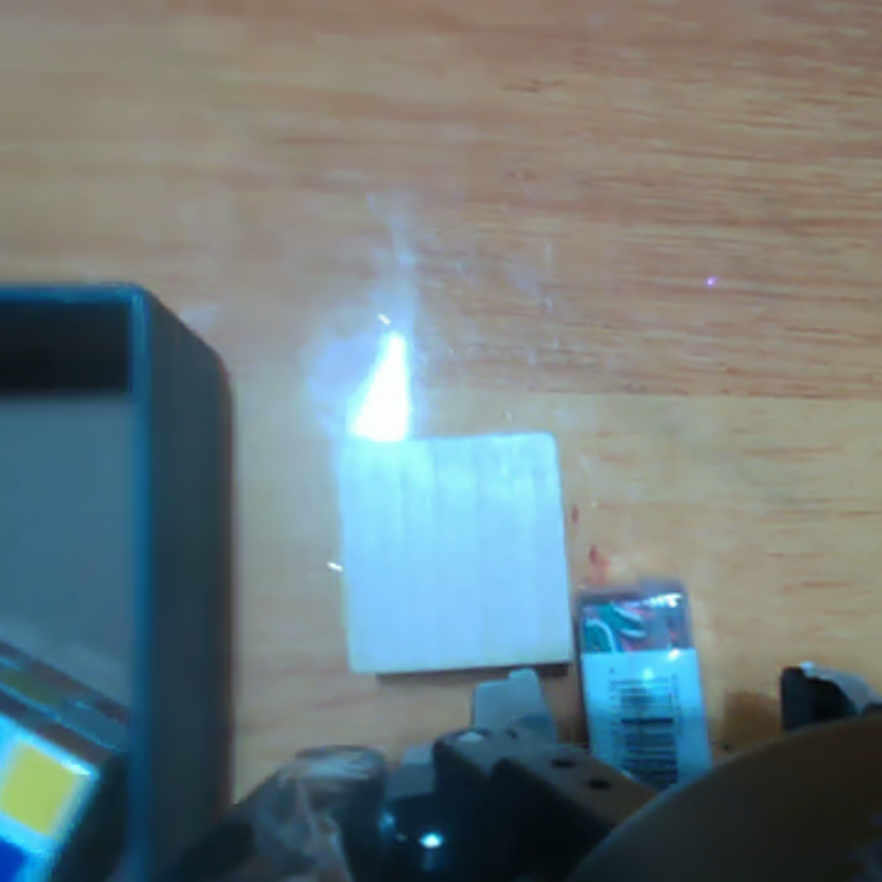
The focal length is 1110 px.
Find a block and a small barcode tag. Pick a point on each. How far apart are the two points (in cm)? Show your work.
Block: pixel (449, 501), depth: about 23.9 cm
Small barcode tag: pixel (640, 697), depth: about 23.5 cm
Difference across the image: about 5.8 cm
Depth difference = 23.9 - 23.5 = 0.4 cm
Distance = sqrt(difference across the image^2 + depth difference^2) = sqrt(5.8^2 + 0.4^2) = 5.8 cm
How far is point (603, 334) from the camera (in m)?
0.293
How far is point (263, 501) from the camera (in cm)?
28.8
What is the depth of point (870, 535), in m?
0.290
